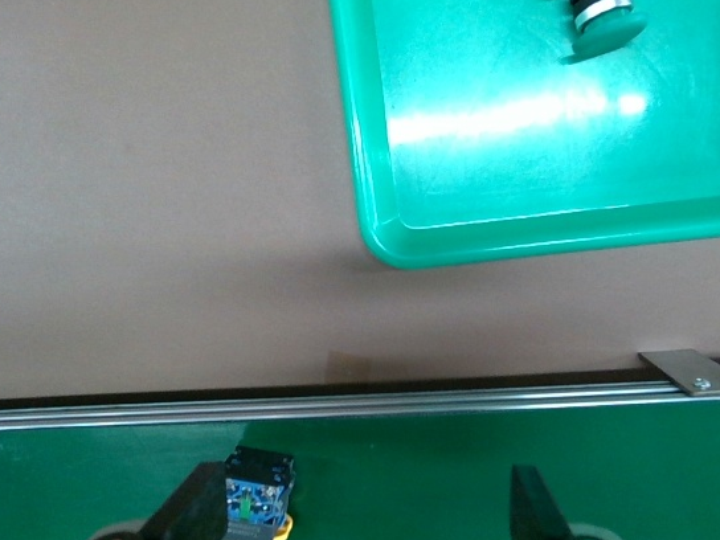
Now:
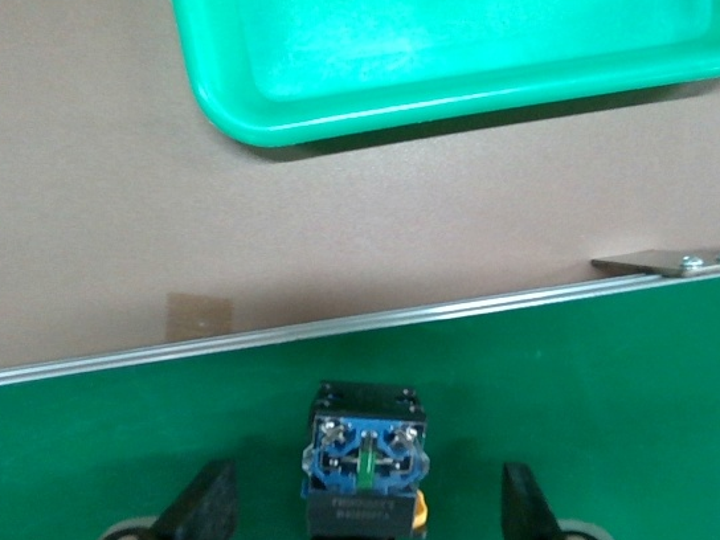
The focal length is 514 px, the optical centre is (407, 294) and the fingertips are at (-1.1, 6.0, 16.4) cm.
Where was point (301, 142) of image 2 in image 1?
[428, 265]
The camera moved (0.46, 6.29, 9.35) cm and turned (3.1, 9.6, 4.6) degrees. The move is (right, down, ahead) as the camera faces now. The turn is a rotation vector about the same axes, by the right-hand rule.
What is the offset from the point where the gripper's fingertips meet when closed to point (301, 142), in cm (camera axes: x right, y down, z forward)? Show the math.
Match in image 1: (428, 265)
Lens distortion: small
With the camera's turn undone = (428, 265) rotated by (-3.1, -9.6, -4.6) degrees = (340, 295)
Disparity in y = 295 - 142 = 153 px
Pixels from centre = 295 - 294 = 1 px
Depth = (focal length * move down - pixels from centre * move ahead) / disparity = (514 * 6.29 - 1 * 9.35) / 153 = (3233.06 - 9.35) / 153 = 3223.71 / 153 = 21.1 cm
Right of the camera = (x - centre x) * depth / focal length = (301 - 407) * 21.1 / 514 = -4.4 cm
Down from the camera = (y - centre y) * depth / focal length = (142 - 294) * 21.1 / 514 = -6.2 cm
Offset = (right, down, depth) - fingertips = (-4.4, -6.2, 21.1) - (-1.1, 6.0, 16.4) = (-3.3, -12.2, 4.7) cm
Is that point where the fingertips would close? no
